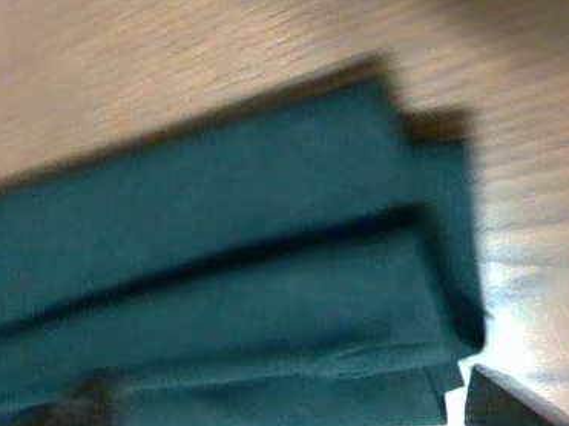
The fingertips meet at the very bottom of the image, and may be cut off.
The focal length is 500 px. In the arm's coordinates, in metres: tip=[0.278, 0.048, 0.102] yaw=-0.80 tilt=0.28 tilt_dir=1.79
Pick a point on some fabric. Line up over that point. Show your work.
Fabric: pixel (236, 265)
Spot straight below the gripper: (353, 232)
Offset right in the image ≈ -0.049 m
Offset up in the image ≈ -0.019 m
Image right, in the arm's axes = (cos(yaw), sin(yaw)) = (cos(-0.80), sin(-0.80)) = (0.697, -0.717)
Image up, in the arm's axes = (-sin(yaw), cos(yaw)) = (0.717, 0.697)
Move = offset right * image right + offset up * image up = -0.049 * (0.697, -0.717) + (-0.019) * (0.717, 0.697) = (-0.048, 0.022) m
Target = tip + move = (0.278, 0.048) + (-0.048, 0.022) = (0.230, 0.070) m
Length of the move = sqrt((-0.048)^2 + 0.022^2) = 0.053 m
Lined up to begin with (within 0.02 m)? 0.053 >= 0.02, so no
